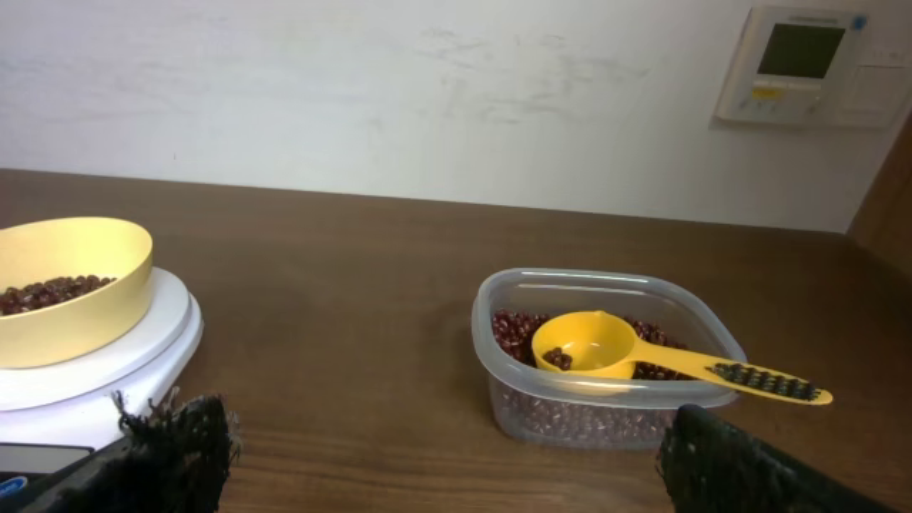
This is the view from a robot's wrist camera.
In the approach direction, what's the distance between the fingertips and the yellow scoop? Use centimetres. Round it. ~19 cm.
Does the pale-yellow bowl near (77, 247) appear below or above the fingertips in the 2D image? Above.
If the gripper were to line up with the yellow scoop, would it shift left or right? Right.
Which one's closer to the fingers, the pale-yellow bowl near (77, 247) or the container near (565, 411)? The container.
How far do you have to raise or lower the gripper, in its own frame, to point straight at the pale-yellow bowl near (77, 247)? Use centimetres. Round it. Down 6 cm.
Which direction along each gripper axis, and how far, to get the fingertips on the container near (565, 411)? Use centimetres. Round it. Right 6 cm / down 12 cm / forward 13 cm.
